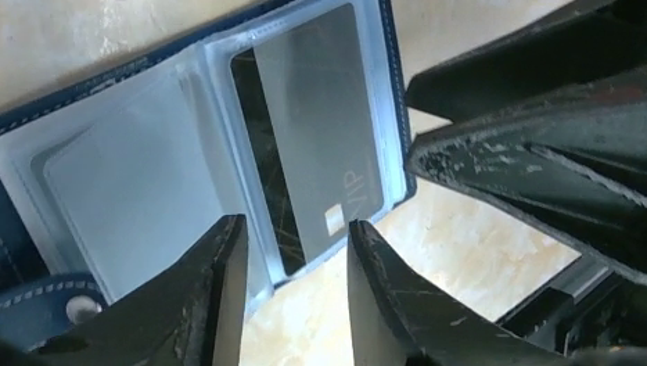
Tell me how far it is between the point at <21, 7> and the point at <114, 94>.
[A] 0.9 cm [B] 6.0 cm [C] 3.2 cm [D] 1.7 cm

[C]

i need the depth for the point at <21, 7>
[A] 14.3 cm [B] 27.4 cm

[A]

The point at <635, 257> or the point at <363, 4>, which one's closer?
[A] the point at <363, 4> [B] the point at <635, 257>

[B]

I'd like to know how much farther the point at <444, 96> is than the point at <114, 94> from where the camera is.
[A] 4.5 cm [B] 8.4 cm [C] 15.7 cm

[A]

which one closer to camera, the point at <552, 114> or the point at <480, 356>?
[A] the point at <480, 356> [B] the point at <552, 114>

[A]

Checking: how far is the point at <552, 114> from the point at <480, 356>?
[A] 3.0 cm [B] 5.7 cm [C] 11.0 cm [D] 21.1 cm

[C]

